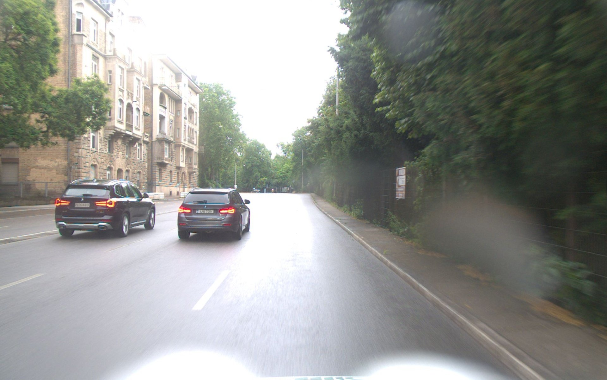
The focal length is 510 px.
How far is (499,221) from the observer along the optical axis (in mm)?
7750

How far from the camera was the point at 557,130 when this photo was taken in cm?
479

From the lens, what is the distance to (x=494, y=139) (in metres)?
5.79

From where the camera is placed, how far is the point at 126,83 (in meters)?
54.8

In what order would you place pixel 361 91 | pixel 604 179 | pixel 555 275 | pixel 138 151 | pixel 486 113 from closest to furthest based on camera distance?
pixel 604 179 → pixel 555 275 → pixel 486 113 → pixel 361 91 → pixel 138 151

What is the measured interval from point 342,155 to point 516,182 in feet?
47.6

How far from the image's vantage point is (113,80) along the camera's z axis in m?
52.0

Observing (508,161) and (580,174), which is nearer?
(580,174)

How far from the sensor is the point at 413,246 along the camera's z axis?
11765 mm

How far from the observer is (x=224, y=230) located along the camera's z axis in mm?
13391

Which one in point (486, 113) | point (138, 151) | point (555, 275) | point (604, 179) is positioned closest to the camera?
point (604, 179)

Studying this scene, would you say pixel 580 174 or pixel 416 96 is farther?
pixel 416 96

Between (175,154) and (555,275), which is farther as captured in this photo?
(175,154)

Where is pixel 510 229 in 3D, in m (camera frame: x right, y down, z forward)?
(2.91, 0.58, 7.36)

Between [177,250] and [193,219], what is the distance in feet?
4.59

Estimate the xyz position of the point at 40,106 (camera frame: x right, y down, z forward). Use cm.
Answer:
(-1744, -498, 3323)

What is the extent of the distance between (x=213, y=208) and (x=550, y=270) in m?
9.63

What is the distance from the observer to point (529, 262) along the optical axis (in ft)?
21.6

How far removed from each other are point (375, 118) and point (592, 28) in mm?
15302

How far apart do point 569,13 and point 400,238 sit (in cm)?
999

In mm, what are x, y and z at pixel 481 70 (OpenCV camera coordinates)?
(1976, -1263, 5831)

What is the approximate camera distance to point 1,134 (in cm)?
3146

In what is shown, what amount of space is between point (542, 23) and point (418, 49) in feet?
13.3
